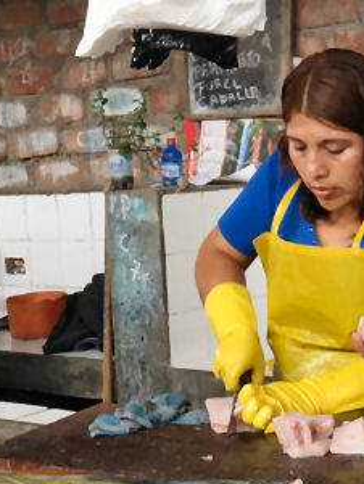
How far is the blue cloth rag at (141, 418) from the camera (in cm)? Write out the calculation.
Edge pixels: (88, 428), (207, 412)
Physical span ≈ 28.3 cm
Span in the image = sqrt((207 - 88)^2 + (428 - 412)^2) = 120 px
Focal length ≈ 900 px
Depth = focal length * physical span / span in the image = 900 * 28.3 / 120 = 212.2 cm
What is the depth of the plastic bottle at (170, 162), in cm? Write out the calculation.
Edge pixels: (171, 137), (171, 187)
Physical span ≈ 23.0 cm
Span in the image = 187 - 137 = 50 px
Depth = focal length * physical span / span in the image = 900 * 23.0 / 50 = 414.0 cm
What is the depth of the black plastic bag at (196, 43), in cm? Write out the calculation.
Edge pixels: (132, 49), (238, 49)
Physical span ≈ 23.3 cm
Span in the image = 238 - 132 = 106 px
Depth = focal length * physical span / span in the image = 900 * 23.3 / 106 = 197.8 cm
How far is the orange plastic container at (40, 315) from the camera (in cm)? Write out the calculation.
Edge pixels: (5, 304), (65, 304)
Physical span ≈ 30.9 cm
Span in the image = 65 - 5 = 60 px
Depth = focal length * physical span / span in the image = 900 * 30.9 / 60 = 463.5 cm
